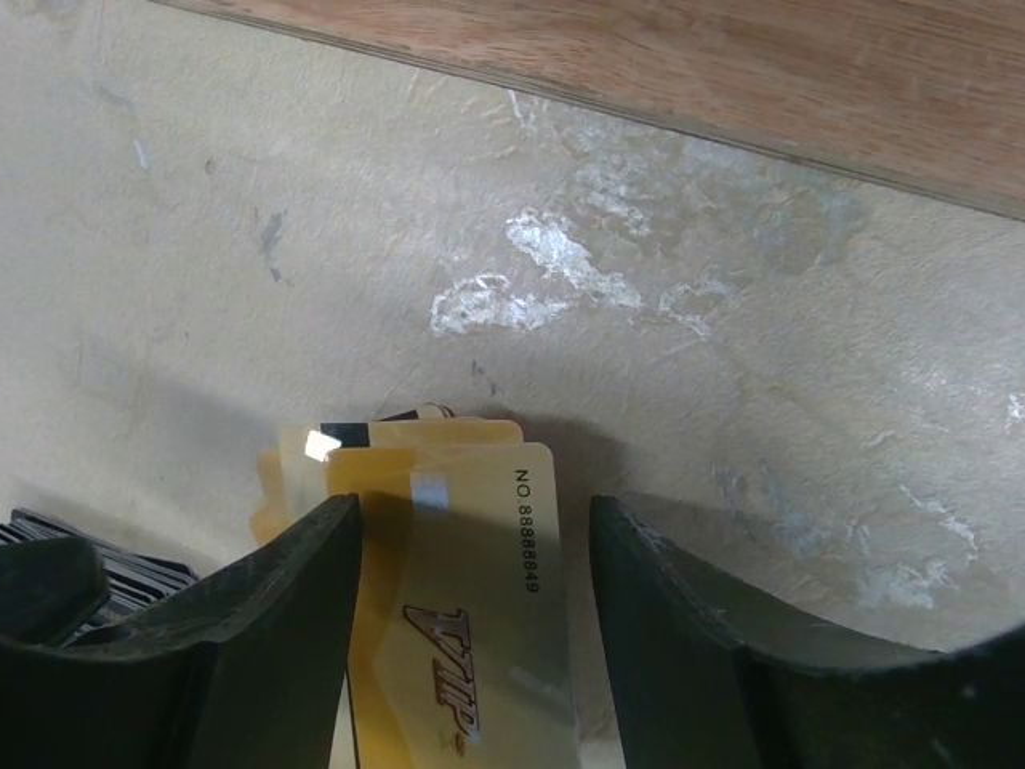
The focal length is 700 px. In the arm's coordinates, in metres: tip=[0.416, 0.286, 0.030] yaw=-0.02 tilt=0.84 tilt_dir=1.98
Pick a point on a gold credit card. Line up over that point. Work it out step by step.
Gold credit card: at (457, 664)
Where the gripper would land: (478, 517)
Error right in the picture ≈ -0.001 m
Error up in the picture ≈ -0.030 m
Picture right, in the arm's axes = (cos(yaw), sin(yaw)) = (cos(-0.02), sin(-0.02)) = (1.000, -0.020)
Picture up, in the arm's axes = (-sin(yaw), cos(yaw)) = (0.020, 1.000)
Move = error right × picture right + error up × picture up = -0.001 × (1.000, -0.020) + (-0.030) × (0.020, 1.000) = (-0.002, -0.030) m
Target = tip + move = (0.416, 0.286) + (-0.002, -0.030) = (0.414, 0.256) m
Length of the move = √((-0.002)² + (-0.030)²) = 0.030 m
Already lined up (within 0.02 m)? 0.030 ≥ 0.02, so no
